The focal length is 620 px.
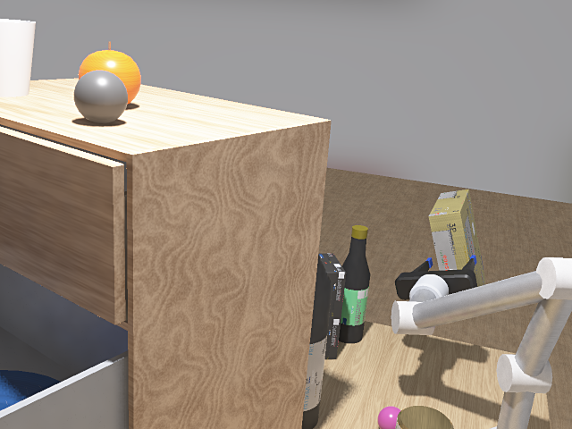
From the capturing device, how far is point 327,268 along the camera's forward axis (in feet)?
3.667

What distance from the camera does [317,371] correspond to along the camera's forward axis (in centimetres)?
93.0

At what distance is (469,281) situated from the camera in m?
1.050

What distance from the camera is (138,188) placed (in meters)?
0.529

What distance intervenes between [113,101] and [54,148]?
0.082m

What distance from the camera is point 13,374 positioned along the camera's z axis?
0.725m

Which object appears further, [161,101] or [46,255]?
[161,101]

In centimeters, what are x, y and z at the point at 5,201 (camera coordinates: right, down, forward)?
(-28.8, -1.3, 63.4)

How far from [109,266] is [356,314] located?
73.1cm

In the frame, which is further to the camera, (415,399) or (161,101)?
(415,399)

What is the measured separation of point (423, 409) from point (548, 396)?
185.3 centimetres

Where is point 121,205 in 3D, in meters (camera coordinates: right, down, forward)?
(-0.142, -0.008, 0.534)

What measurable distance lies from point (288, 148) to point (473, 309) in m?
0.380

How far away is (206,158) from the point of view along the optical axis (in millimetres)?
589

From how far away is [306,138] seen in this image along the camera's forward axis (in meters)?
0.717

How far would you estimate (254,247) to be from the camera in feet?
2.256

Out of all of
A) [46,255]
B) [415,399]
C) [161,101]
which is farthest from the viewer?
[415,399]

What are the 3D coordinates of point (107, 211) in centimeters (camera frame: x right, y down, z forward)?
(-15.4, -0.3, 53.3)

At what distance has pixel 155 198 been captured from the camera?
21.63 inches

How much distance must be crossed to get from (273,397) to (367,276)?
1.438 feet

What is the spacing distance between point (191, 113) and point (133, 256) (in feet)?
0.789

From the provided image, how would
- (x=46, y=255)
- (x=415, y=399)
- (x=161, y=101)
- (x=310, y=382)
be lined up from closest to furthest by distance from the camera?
(x=46, y=255) < (x=161, y=101) < (x=310, y=382) < (x=415, y=399)
